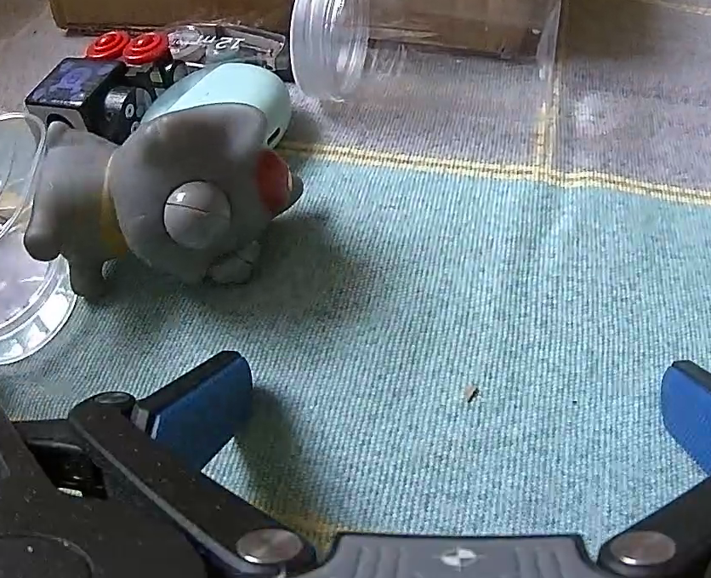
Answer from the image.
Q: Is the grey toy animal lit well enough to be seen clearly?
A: Yes, the light is good enough to see the toy clearly.
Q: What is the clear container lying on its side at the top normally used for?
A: Storing things
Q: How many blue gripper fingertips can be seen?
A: Two blue gripper fingertips can be seen.
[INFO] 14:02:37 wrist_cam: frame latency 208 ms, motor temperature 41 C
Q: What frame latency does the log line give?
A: 208 ms
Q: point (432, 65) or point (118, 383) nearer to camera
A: Point (118, 383)
